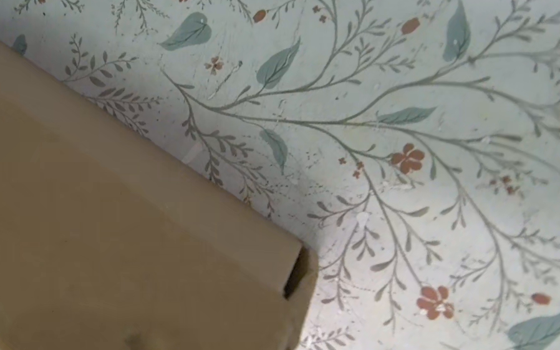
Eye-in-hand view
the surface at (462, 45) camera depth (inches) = 10
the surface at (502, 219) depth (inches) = 10
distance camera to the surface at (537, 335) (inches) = 10
